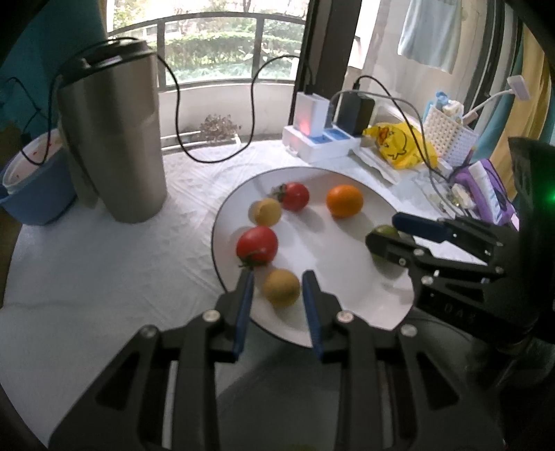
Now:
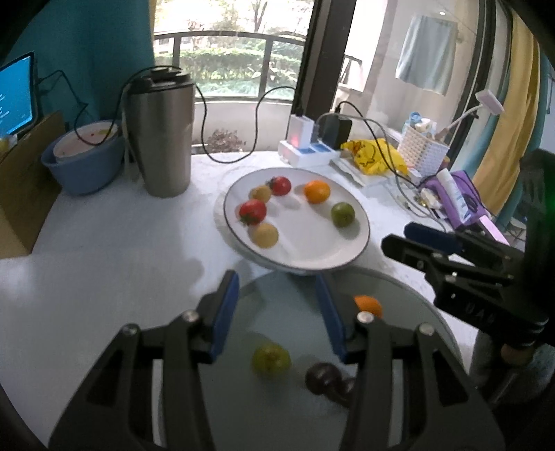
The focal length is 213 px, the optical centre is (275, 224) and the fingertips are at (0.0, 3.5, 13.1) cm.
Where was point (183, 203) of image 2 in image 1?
[157, 230]
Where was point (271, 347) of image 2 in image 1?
out of view
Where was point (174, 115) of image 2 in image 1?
[122, 104]
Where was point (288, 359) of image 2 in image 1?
out of view
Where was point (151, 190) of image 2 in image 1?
[115, 213]
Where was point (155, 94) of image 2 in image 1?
[92, 77]
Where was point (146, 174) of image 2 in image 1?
[101, 194]
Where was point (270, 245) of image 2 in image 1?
[289, 303]
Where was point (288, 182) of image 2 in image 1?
[305, 191]
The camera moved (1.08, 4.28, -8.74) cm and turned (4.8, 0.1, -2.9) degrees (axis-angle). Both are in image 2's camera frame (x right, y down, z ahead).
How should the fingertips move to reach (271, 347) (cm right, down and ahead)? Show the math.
In image 1: out of view, so can't triangulate
Depth by eye ≈ 13.5 cm
Right of the camera ≈ -0.3 cm
Down from the camera ≈ 8.9 cm
Offset = (right, down, depth) - fingertips = (-0.3, 8.9, 13.5) - (0.0, 3.5, 13.1) = (-0.3, 5.4, 0.4) cm
Between the fingers? no
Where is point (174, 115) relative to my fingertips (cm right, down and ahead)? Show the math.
In image 1: (122, 104)
Lens distortion: too large to triangulate
Depth by eye ≈ 19.6 cm
Right of the camera ≈ -11.2 cm
Down from the camera ≈ -12.1 cm
Offset = (right, down, depth) - fingertips = (-11.2, -12.1, 19.6) - (0.0, 3.5, 13.1) = (-11.2, -15.6, 6.5) cm
Between the fingers? no
